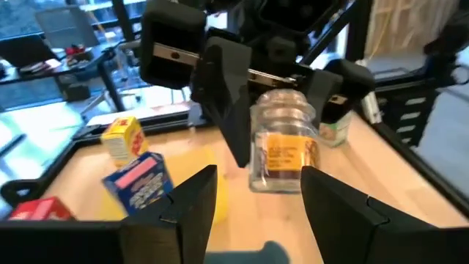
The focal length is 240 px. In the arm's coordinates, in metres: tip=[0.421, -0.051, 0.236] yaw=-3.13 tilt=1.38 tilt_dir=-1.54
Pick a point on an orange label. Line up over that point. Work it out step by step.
Orange label: pixel (282, 149)
Where the gripper would land: below the image
Gap right in the image ≈ 0.014 m
Gap up in the image ≈ 0.018 m
Image right, in the arm's axes = (cos(yaw), sin(yaw)) = (cos(-3.13), sin(-3.13)) = (-1.000, -0.012)
Image up, in the arm's axes = (-sin(yaw), cos(yaw)) = (0.012, -1.000)
Move = gap right × image right + gap up × image up = 0.014 × (-1.000, -0.012) + 0.018 × (0.012, -1.000) = (-0.014, -0.018) m
Target = tip + move = (0.421, -0.051) + (-0.014, -0.018) = (0.407, -0.069) m
Length of the move = √((-0.014)² + (-0.018)²) = 0.023 m
Lined up already (within 0.02 m)? 0.023 ≥ 0.02, so no
